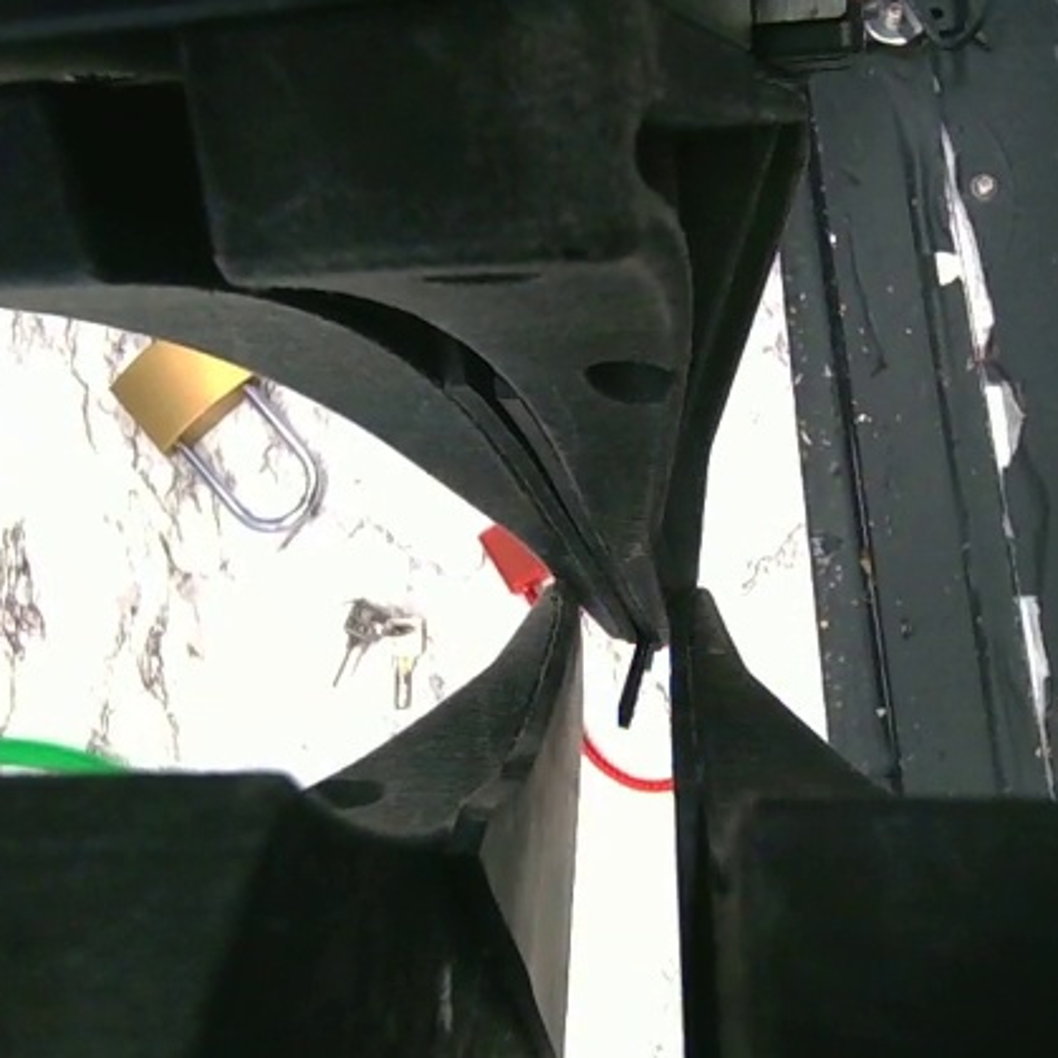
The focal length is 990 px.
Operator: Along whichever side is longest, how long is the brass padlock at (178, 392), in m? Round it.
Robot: It measures roughly 0.11 m.
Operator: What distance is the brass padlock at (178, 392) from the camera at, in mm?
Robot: It's about 463 mm away.
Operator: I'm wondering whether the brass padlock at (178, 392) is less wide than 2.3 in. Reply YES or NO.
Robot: YES
